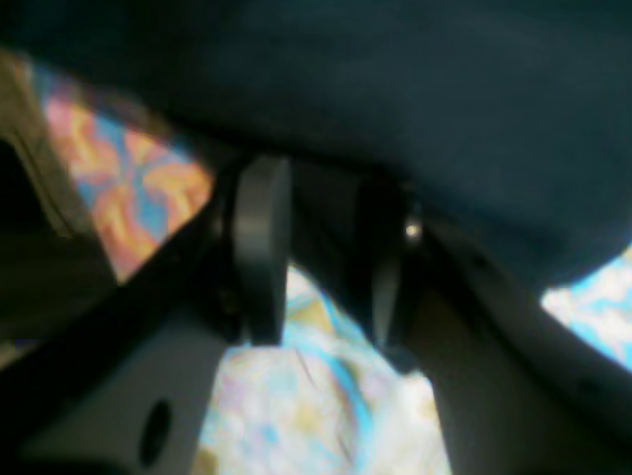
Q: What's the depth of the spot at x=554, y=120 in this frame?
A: The depth is 0.151 m.
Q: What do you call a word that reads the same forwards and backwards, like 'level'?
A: It's called a palindrome.
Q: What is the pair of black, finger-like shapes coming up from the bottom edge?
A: They look like the fingers of the gripper that the camera is mounted on.
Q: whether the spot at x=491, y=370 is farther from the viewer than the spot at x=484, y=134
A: No.
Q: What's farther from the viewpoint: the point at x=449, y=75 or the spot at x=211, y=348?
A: The point at x=449, y=75 is more distant.
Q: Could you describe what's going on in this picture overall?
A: This is a blurry close-up with two dark gripper fingers reaching up from the bottom of the view. A dark, bluish-black item that looks like cloth fills much of the upper part. Beneath it is a colourful patterned surface, with a dim brownish area at the left edge.
